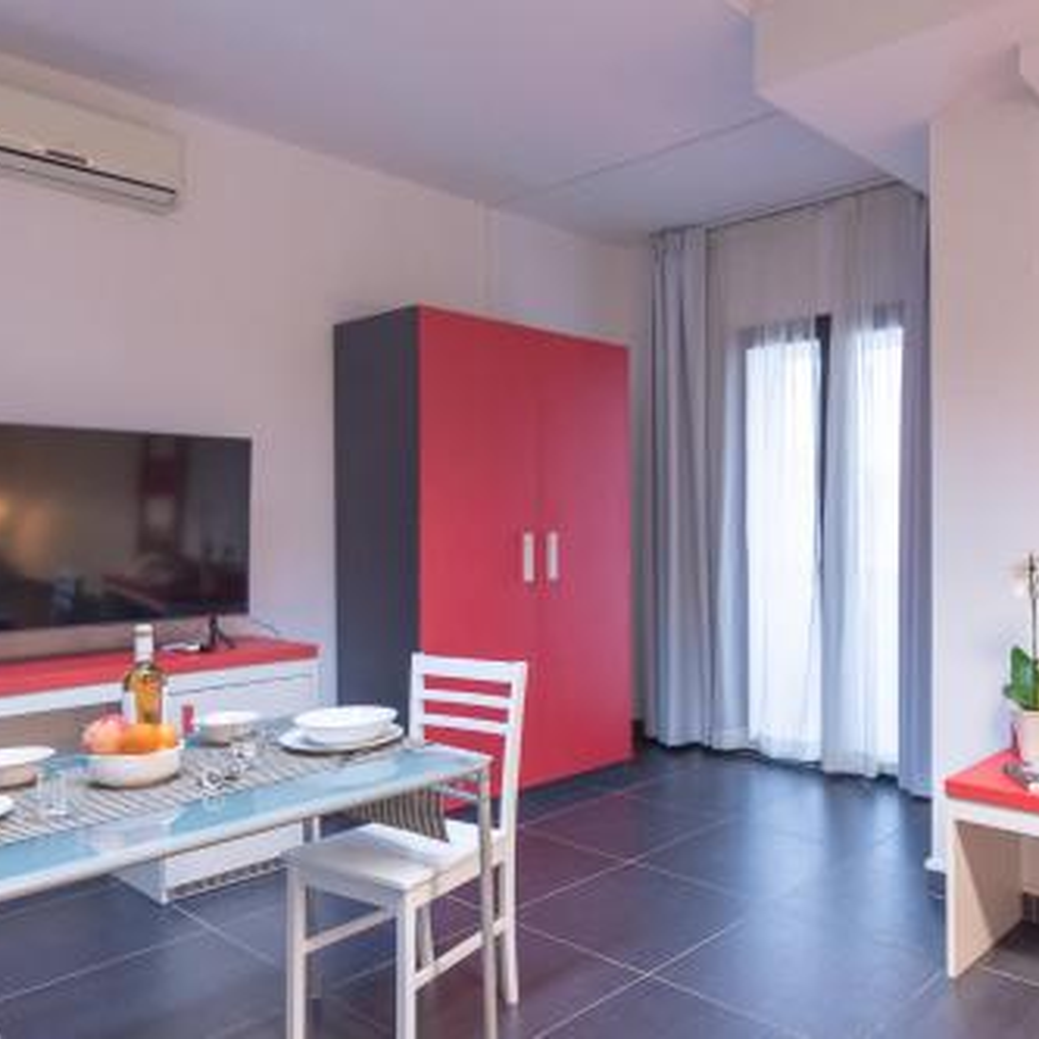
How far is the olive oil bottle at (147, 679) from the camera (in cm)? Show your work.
Edges: (148, 623), (142, 723)
Real span ≈ 19.0 cm
Span in pixels = √((148 − 142)² + (723 − 623)²) = 100 px
Focal length ≈ 970 px
Depth = focal length × real span / span in pixels = 970 × 19.0 / 100 = 184.3 cm
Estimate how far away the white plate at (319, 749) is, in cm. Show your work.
Edges: (277, 745), (403, 737)
Real span ≈ 26.0 cm
Span in pixels = √((403 − 277)² + (745 − 737)²) = 126 px
Depth = focal length × real span / span in pixels = 970 × 26.0 / 126 = 200.2 cm
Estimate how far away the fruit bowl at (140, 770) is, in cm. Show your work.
Edges: (89, 773), (182, 764)
Real span ≈ 16.4 cm
Span in pixels = √((182 − 89)² + (773 − 764)²) = 93 px
Depth = focal length × real span / span in pixels = 970 × 16.4 / 93 = 171.1 cm
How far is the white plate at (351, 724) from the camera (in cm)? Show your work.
Edges: (294, 731), (396, 723)
Real span ≈ 21.4 cm
Span in pixels = √((396 − 294)² + (731 − 723)²) = 102 px
Depth = focal length × real span / span in pixels = 970 × 21.4 / 102 = 203.5 cm
